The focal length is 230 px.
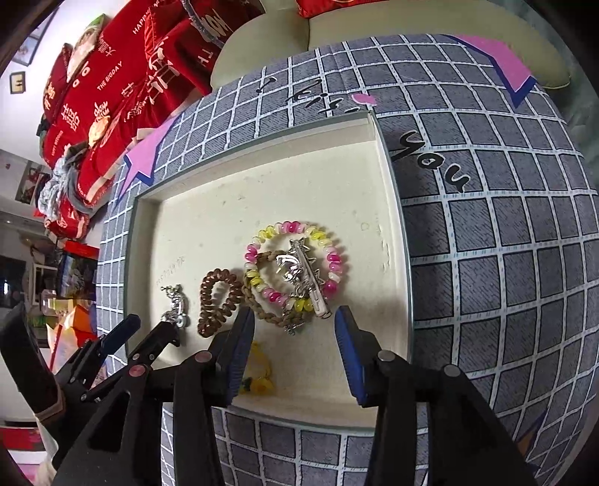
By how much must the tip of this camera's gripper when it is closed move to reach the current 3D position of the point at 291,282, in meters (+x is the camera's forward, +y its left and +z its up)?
(0.035, 0.003, 0.017)

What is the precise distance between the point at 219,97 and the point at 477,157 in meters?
0.33

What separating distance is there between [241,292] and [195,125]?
0.26 meters

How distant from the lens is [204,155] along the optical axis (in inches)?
9.78

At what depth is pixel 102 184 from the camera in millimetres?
1024

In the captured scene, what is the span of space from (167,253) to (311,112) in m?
0.22

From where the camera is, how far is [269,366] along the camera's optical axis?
0.17 meters

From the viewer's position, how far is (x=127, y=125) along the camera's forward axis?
70.0 centimetres

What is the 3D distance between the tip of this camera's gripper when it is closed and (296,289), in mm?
33

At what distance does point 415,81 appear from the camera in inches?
6.19

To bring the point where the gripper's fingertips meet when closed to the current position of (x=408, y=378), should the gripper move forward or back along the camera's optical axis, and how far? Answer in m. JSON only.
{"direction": "back", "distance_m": 0.067}

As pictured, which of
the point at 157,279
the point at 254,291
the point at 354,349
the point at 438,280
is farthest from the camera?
the point at 157,279

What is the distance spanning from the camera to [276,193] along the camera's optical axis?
19.4 cm

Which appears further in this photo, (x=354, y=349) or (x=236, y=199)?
(x=236, y=199)

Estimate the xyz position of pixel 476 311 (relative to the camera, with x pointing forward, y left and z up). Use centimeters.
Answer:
(11.9, -12.6, -3.9)

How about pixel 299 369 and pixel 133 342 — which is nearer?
pixel 299 369

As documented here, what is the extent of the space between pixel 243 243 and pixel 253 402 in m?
0.14

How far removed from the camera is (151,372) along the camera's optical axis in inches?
2.73

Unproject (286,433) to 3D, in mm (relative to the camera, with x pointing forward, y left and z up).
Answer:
(156, 6, -154)

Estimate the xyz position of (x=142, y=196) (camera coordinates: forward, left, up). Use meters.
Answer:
(0.248, 0.198, 0.077)

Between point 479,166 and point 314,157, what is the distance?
14.3 cm

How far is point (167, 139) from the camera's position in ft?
1.01

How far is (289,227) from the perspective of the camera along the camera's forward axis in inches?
6.82

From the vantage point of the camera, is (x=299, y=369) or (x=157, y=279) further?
(x=157, y=279)

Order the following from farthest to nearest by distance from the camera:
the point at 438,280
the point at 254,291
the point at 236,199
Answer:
the point at 236,199
the point at 254,291
the point at 438,280

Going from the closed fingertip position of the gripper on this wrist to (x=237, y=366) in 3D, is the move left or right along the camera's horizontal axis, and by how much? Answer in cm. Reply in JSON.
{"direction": "left", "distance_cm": 2.3}

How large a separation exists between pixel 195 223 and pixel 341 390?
209mm
